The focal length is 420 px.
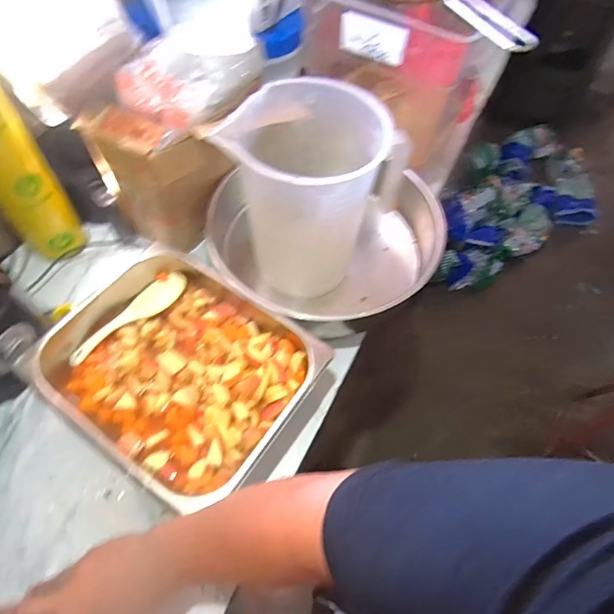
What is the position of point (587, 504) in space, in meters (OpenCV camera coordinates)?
(0.106, 0.074, 0.157)

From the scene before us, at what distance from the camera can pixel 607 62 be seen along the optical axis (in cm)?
213.4

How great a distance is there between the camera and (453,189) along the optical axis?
5.084 ft

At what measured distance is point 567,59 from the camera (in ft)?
4.979

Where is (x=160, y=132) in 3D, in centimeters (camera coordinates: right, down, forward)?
(-20.1, -23.9, 57.2)

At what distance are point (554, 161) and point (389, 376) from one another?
1100 millimetres

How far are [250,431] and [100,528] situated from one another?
225 mm

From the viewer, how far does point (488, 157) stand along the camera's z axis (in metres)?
1.515

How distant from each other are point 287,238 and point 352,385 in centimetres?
91.8

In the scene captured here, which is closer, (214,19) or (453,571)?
(453,571)

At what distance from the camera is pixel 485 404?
55.82 inches

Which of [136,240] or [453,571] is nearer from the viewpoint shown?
[453,571]

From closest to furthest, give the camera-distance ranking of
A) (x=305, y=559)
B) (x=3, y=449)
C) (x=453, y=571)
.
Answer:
(x=453, y=571), (x=305, y=559), (x=3, y=449)

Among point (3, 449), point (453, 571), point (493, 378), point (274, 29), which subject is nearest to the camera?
point (453, 571)

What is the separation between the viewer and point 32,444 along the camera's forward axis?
1.886 ft

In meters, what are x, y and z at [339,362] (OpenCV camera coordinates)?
(0.050, 0.086, 0.639)

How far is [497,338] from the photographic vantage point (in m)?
1.486

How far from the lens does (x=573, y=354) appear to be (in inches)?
55.76

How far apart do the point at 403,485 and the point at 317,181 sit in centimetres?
33.5

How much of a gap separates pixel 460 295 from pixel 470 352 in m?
0.236

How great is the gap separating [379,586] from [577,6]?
1831 mm

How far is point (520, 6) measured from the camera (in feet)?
4.337

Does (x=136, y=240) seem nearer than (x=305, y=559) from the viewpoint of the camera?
No
